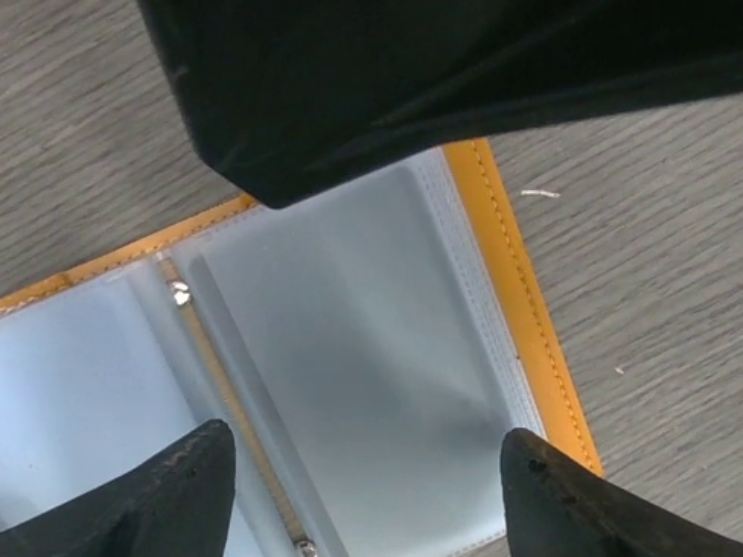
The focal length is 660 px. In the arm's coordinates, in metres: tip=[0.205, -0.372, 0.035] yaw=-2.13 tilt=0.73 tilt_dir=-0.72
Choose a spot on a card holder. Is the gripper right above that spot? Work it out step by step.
Card holder: at (334, 321)
Spot straight below the gripper: (361, 436)
Offset right in the picture ≈ -0.006 m
Offset up in the picture ≈ 0.027 m
Picture right, in the arm's axes = (cos(yaw), sin(yaw)) = (cos(-2.13), sin(-2.13)) = (-0.531, -0.848)
Picture up, in the arm's axes = (-sin(yaw), cos(yaw)) = (0.848, -0.531)
Move = offset right * picture right + offset up * picture up = -0.006 * (-0.531, -0.848) + 0.027 * (0.848, -0.531) = (0.026, -0.009) m
Goal = tip + move = (0.205, -0.372) + (0.026, -0.009) = (0.231, -0.381) m
Length of the move = sqrt(0.026^2 + (-0.009)^2) = 0.028 m
Lined up (within 0.02 m)? 0.028 >= 0.02, so no
